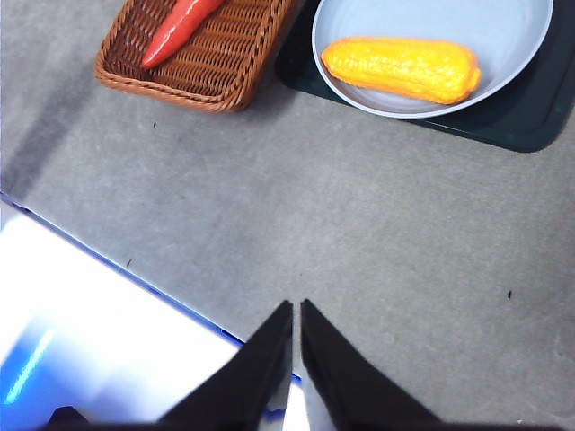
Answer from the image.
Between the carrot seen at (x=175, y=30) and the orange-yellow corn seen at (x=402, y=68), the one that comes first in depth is the orange-yellow corn.
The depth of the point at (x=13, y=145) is 526 mm.
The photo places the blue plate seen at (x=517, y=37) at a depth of 337 mm.
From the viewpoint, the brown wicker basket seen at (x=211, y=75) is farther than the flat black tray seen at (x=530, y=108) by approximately 101 mm.
